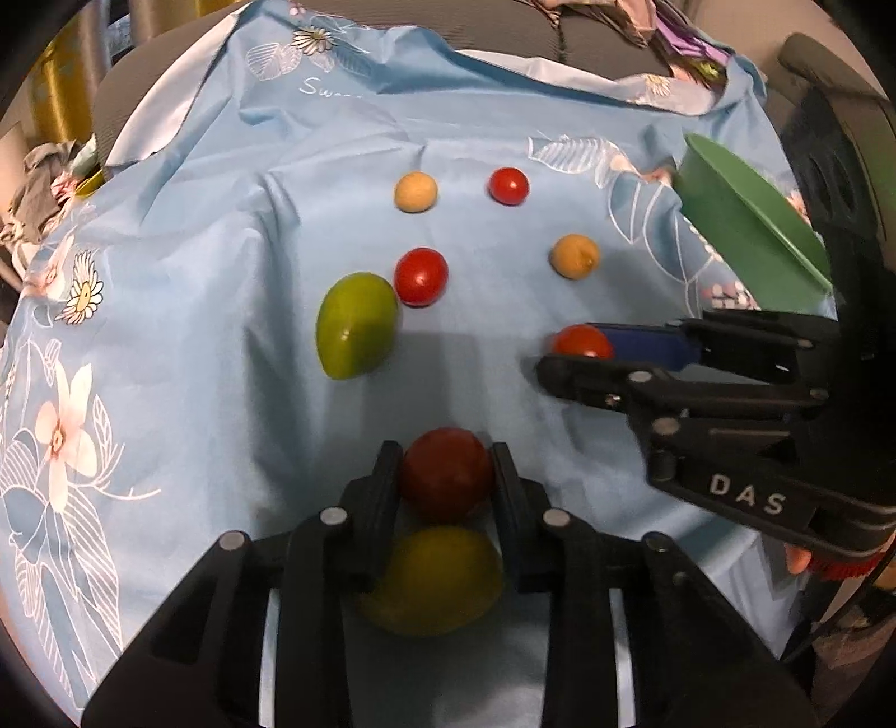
**Looking at the dark red tomato seen at 445,472, how wide is it (inches)?**
Roughly 1.2in.

**How do the dark red tomato seen at 445,472 and the blue floral cloth seen at 196,252 compare, which is closer to the camera?**
The dark red tomato is closest.

**how far is it the glossy green fruit seen at 355,324 to the dark red tomato seen at 445,472
Give it in inches.**
Around 2.5in, point to point.

**Seen from the camera, which is farther off, the yellow-green fruit seen at 434,581 or the glossy green fruit seen at 355,324?**
the glossy green fruit

